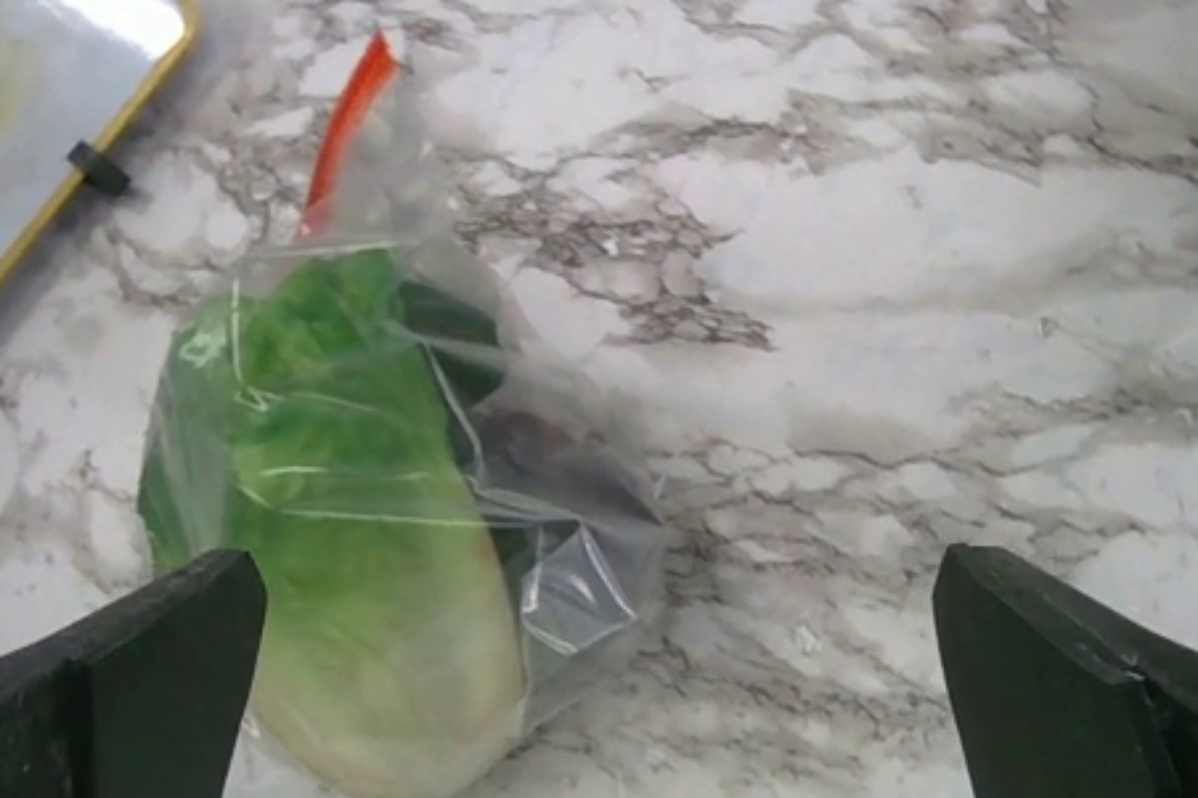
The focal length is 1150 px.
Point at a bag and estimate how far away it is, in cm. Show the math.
Position in the image: (382, 449)
Edges: (161, 569), (526, 347)
Size in pixels = √((526 − 161)² + (569 − 347)²) = 427 px
Physical size ≈ 14.0 cm
Depth = focal length × physical size / size in pixels = 1150 × 14.0 / 427 = 37.7 cm
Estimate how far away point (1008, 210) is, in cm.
44.5
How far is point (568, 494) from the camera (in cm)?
38.3
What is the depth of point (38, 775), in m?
0.094
